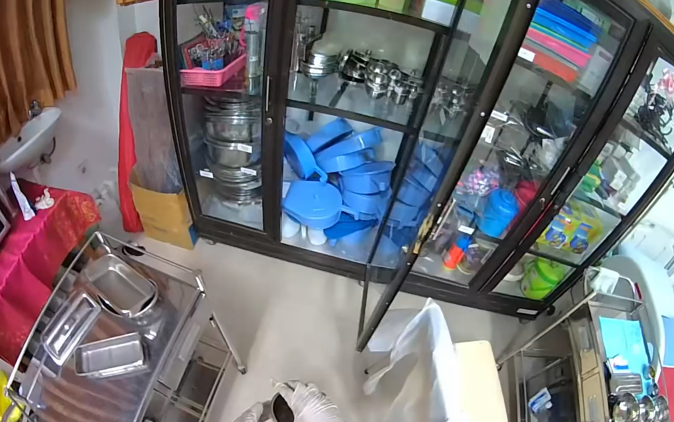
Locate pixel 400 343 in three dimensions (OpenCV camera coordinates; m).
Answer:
(0.193, 0.401, 0.892)

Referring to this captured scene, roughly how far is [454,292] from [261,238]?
106.8 cm

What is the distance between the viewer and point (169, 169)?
5.025 ft

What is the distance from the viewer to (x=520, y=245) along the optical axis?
121.9cm

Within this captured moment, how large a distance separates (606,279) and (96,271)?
184.2cm

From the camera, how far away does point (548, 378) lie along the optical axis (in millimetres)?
1466

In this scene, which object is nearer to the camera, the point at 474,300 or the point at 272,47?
the point at 272,47

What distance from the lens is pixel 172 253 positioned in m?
1.769

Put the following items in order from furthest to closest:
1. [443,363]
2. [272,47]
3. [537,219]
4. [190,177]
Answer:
[190,177]
[537,219]
[272,47]
[443,363]

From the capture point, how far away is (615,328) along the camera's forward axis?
802 mm

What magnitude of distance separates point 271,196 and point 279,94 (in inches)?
18.84

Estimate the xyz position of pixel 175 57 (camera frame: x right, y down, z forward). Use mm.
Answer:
(-608, -593, 988)

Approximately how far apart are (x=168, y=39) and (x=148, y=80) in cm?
40.1

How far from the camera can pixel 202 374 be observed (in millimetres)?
1667

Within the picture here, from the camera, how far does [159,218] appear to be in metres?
1.626

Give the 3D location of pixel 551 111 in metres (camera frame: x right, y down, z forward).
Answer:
(1.410, -0.713, 1.696)

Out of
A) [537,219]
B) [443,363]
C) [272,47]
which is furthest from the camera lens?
[537,219]

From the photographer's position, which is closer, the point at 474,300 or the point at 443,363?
the point at 443,363

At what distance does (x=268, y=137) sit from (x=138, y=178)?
1082mm

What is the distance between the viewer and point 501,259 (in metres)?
1.306

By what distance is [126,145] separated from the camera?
1562 millimetres

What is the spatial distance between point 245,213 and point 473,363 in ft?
4.199
